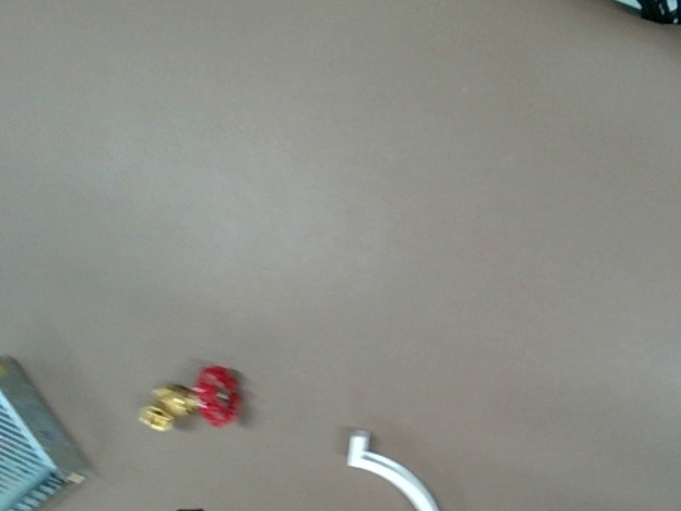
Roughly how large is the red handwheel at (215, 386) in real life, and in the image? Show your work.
Physical size ≈ 4.8 cm
Edge pixels: (211, 367), (225, 423)
Size in the image = √((225 − 211)² + (423 − 367)²) = 58 px
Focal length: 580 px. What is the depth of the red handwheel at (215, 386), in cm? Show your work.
Depth = focal length × physical size ÷ size in the image = 580 × 4.8 ÷ 58 = 48.0 cm
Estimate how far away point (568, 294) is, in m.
0.49
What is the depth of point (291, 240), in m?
0.51
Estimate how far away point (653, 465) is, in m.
0.49
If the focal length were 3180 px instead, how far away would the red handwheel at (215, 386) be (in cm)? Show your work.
Depth = focal length × physical size ÷ size in the image = 3180 × 4.8 ÷ 58 = 263.2 cm
